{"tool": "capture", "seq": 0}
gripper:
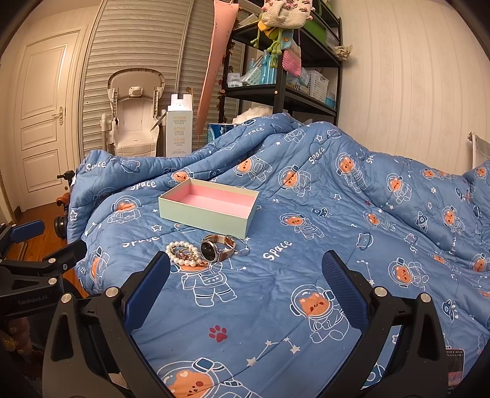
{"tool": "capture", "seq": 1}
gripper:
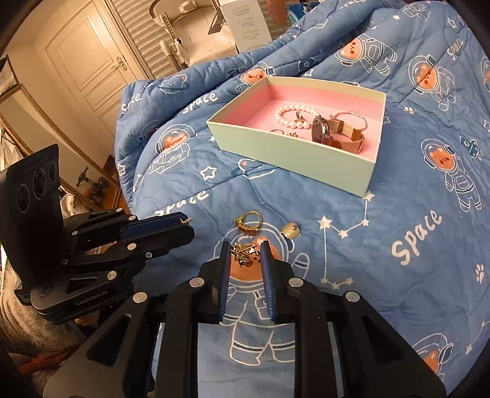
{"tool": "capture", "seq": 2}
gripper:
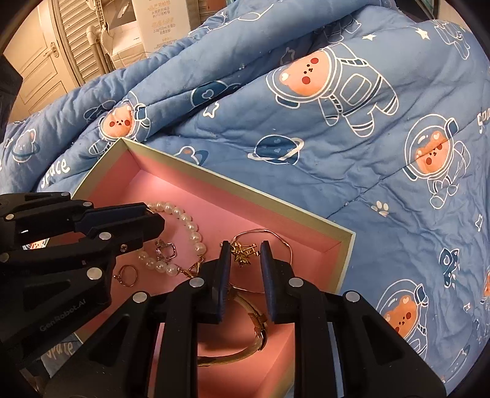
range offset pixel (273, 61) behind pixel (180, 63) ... 0.02 meters
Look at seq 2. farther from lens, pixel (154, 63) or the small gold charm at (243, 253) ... Pixel (154, 63)
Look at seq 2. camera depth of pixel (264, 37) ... 0.12 meters
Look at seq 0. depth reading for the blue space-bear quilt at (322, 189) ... 0.55 meters
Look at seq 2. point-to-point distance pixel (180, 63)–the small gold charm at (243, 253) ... 0.18 meters
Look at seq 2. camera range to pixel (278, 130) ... 0.17 meters
